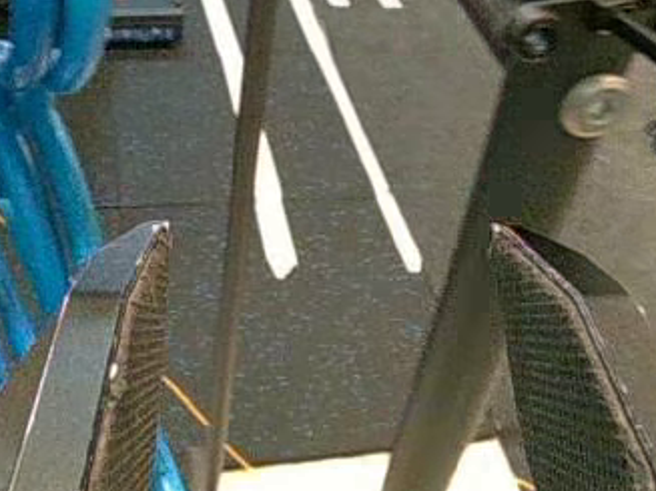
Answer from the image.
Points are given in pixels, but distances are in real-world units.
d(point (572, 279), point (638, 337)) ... 10 mm
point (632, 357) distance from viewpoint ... 83 mm
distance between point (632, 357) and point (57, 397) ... 56 mm
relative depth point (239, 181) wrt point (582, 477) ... 479 mm
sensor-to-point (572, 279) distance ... 94 mm
